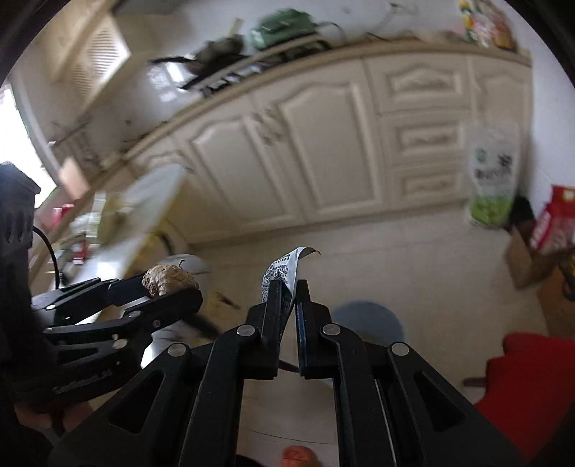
**Depth of the spot at pixel (x=198, y=225) from the viewer?**
121.2 cm

**Along the viewing direction, how far away is the spot at pixel (x=149, y=104)?**
121.8 cm

**What's the camera's distance to the spot at pixel (x=295, y=133)?**
75.7 cm

**Which is the more faraway one, the spot at pixel (x=291, y=181) or the spot at pixel (x=368, y=79)?**
The spot at pixel (x=291, y=181)

**Distance of the spot at pixel (x=289, y=397) from camera < 100 cm? (Y/N)**
Y

**the depth at the spot at pixel (x=427, y=334)?**
58.5 cm

**What's the length of the vector from the spot at pixel (x=427, y=334) to the spot at pixel (x=368, y=79)?**
88.0 cm

